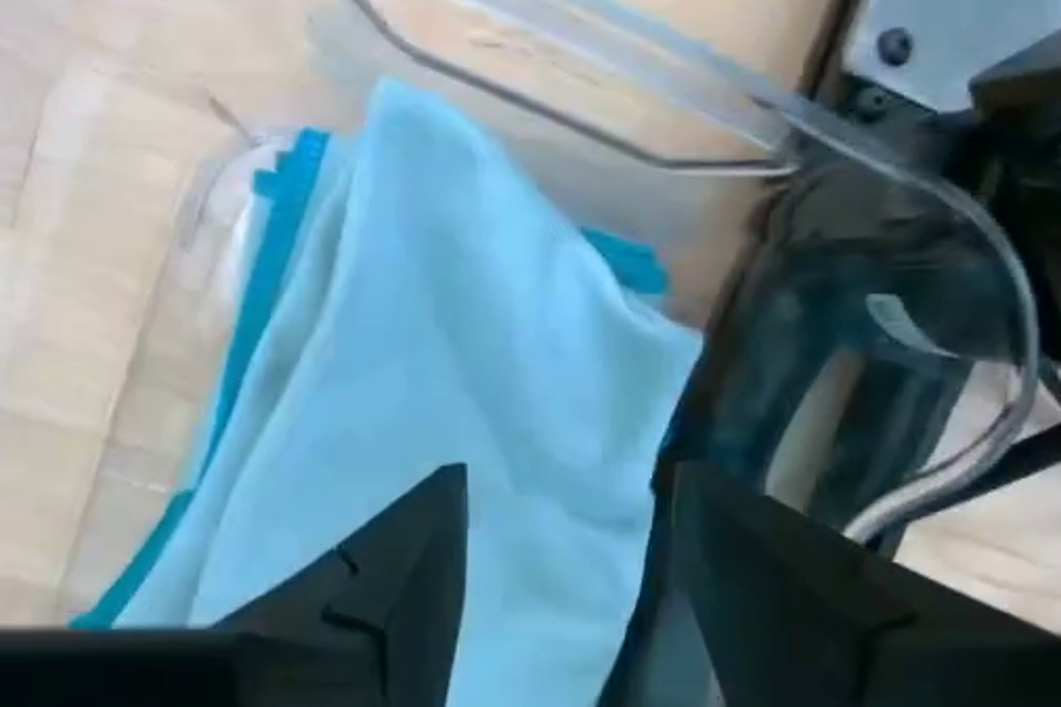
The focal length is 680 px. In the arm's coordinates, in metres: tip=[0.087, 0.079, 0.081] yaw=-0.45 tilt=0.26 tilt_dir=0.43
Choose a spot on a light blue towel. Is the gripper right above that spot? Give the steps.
Light blue towel: at (456, 347)
Where the gripper would land: (499, 400)
Offset right in the picture ~ -0.011 m
Offset up in the picture ~ 0.014 m
Picture right, in the arm's axes = (cos(yaw), sin(yaw)) = (cos(-0.45), sin(-0.45)) = (0.900, -0.435)
Picture up, in the arm's axes = (-sin(yaw), cos(yaw)) = (0.435, 0.900)
Move = offset right * picture right + offset up * picture up = -0.011 * (0.900, -0.435) + 0.014 * (0.435, 0.900) = (-0.004, 0.017) m
New position = tip + move = (0.087, 0.079) + (-0.004, 0.017) = (0.083, 0.096) m
Distance to move = sqrt((-0.004)**2 + 0.017**2) = 0.017 m
Lined up (within 0.02 m)? 0.017 < 0.02, so yes
